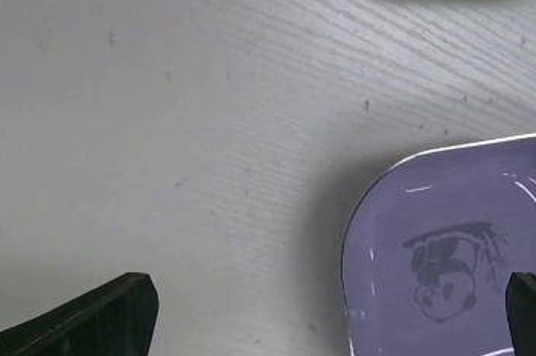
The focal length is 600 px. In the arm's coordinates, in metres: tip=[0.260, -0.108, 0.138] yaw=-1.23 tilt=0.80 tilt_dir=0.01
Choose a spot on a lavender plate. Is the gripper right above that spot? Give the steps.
Lavender plate: pixel (460, 218)
Going straight down, the gripper lands at: (251, 220)
Offset right in the image: about 0.105 m
Offset up in the image: about -0.004 m
Image right, in the arm's axes = (cos(yaw), sin(yaw)) = (cos(-1.23), sin(-1.23)) = (0.334, -0.942)
Image up, in the arm's axes = (-sin(yaw), cos(yaw)) = (0.942, 0.334)
Move = offset right * image right + offset up * image up = 0.105 * (0.334, -0.942) + (-0.004) * (0.942, 0.334) = (0.031, -0.100) m
Target = tip + move = (0.260, -0.108) + (0.031, -0.100) = (0.291, -0.208) m
Distance to move = sqrt(0.031^2 + (-0.100)^2) = 0.105 m
Lined up (within 0.02 m)? 0.105 >= 0.02, so no
